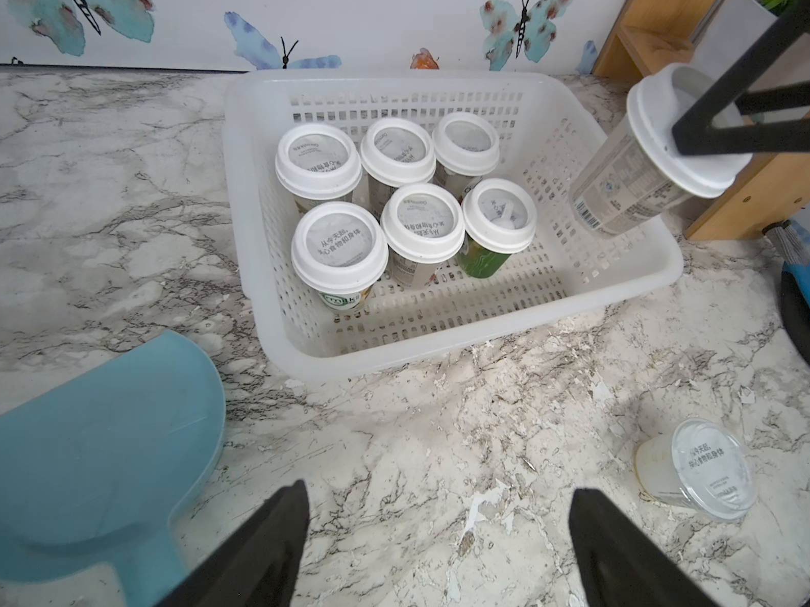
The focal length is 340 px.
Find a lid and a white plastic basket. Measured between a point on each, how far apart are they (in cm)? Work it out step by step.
Lid: at (339, 251), depth ≈ 25.2 cm
White plastic basket: at (571, 274), depth ≈ 37.4 cm
Difference across the image ≈ 21.7 cm
Depth difference = 37.4 - 25.2 = 12.2 cm
Distance = √(difference across the image² + depth difference²) = √(21.7² + 12.2²) = 24.9 cm
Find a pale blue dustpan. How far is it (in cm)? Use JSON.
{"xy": [77, 474], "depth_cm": 23.1}
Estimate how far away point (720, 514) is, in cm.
26.2
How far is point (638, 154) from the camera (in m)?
0.173
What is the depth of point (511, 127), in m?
0.411
